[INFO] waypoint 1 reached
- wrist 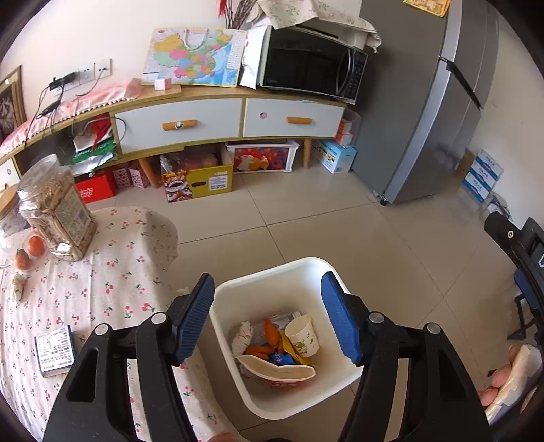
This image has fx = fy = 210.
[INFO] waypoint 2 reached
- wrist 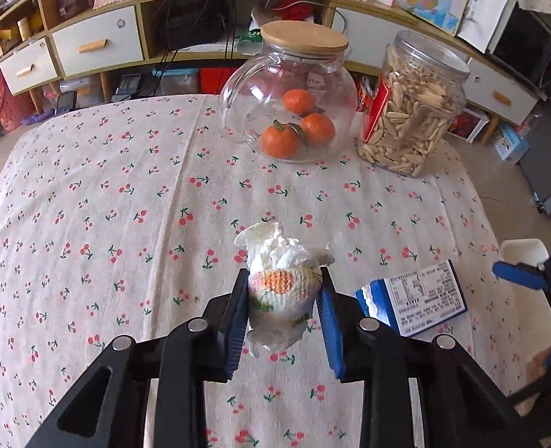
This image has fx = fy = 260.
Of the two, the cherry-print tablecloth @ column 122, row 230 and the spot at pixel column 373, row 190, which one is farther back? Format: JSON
{"estimate": "spot at pixel column 373, row 190"}
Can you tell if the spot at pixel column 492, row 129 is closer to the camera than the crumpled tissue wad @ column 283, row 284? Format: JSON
{"estimate": false}
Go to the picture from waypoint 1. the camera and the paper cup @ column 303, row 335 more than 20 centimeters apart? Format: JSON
{"estimate": true}
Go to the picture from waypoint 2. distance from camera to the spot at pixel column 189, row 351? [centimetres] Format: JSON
{"estimate_cm": 6.6}
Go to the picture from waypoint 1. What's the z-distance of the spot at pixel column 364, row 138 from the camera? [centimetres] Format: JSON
{"estimate_cm": 96.4}
